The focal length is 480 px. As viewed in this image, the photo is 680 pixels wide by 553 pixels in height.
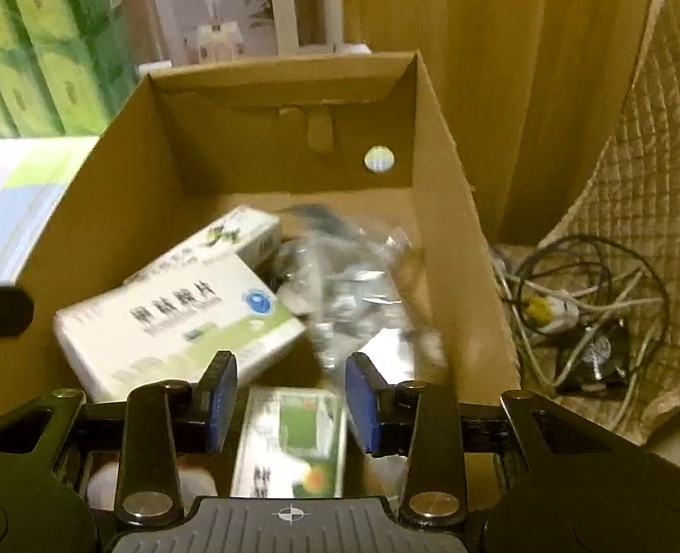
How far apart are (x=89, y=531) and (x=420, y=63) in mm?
333

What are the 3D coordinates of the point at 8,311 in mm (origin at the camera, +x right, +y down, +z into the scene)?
(-105, 13, 129)

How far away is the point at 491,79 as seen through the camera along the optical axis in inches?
27.13

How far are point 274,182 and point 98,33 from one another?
26.8cm

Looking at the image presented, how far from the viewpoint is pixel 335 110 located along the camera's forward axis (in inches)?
14.13

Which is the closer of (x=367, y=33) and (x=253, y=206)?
(x=253, y=206)

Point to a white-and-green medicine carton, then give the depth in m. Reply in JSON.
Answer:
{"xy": [175, 324], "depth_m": 0.237}

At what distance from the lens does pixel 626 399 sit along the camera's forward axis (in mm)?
563

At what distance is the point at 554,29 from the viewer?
624 millimetres

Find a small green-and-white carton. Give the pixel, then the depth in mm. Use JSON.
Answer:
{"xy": [293, 448], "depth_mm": 244}

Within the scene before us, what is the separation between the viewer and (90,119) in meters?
0.494

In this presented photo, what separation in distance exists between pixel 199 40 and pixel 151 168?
224mm

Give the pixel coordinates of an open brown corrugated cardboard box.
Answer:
[448,188]

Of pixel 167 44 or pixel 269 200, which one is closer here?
pixel 269 200

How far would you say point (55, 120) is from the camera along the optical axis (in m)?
0.499

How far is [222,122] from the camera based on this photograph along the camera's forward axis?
1.202ft

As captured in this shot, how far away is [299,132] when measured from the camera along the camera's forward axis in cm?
37.4

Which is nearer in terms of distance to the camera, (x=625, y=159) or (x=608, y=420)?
(x=608, y=420)

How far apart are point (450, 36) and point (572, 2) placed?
0.208 metres

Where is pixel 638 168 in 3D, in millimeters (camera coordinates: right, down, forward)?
(443, -149, 608)
